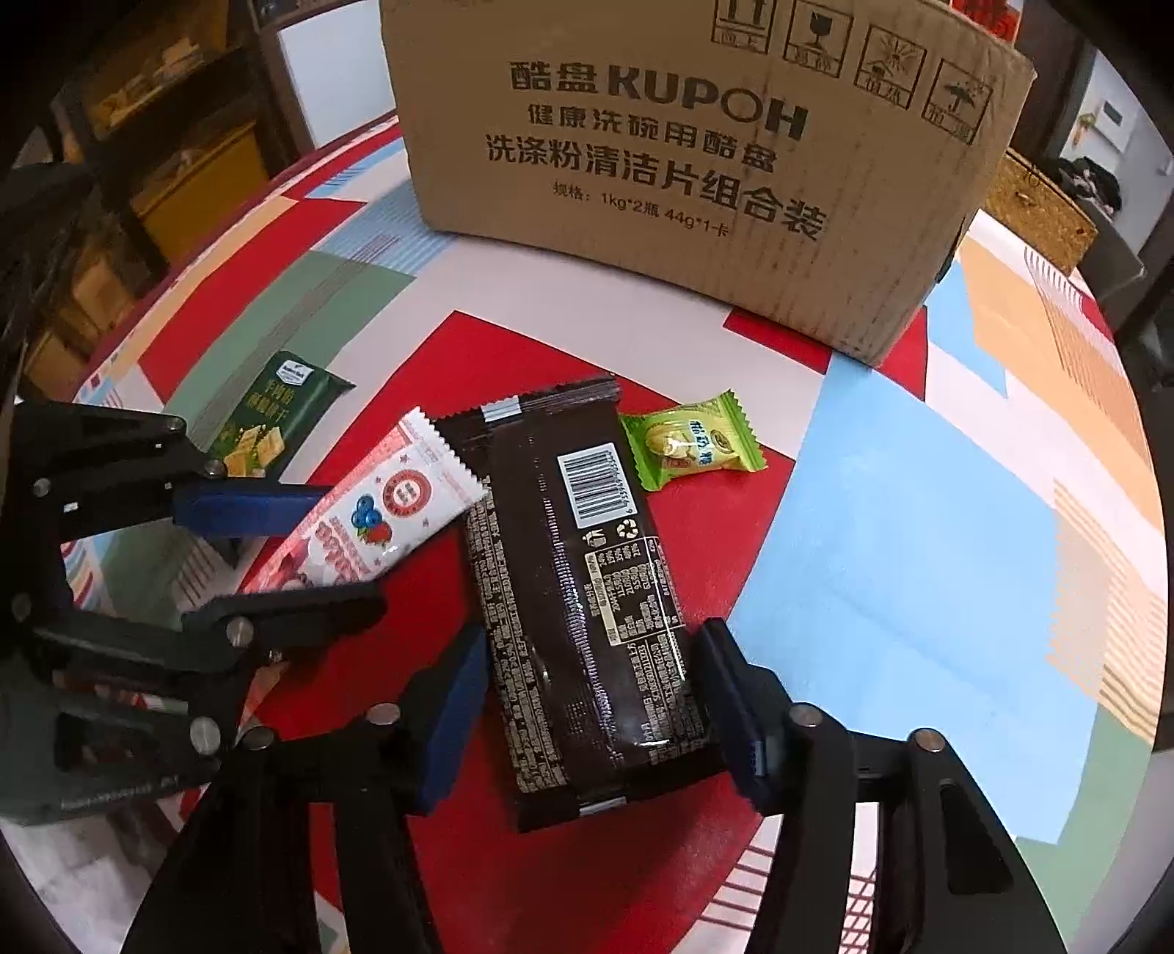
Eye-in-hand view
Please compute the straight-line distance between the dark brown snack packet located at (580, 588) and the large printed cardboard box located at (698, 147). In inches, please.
5.7
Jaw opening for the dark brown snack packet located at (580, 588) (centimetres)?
4.9
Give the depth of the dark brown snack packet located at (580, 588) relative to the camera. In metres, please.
0.113
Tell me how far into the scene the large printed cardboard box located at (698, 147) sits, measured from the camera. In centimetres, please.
11.2
